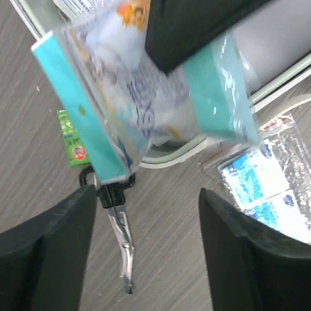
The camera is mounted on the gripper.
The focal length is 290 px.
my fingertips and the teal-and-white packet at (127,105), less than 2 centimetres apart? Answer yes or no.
No
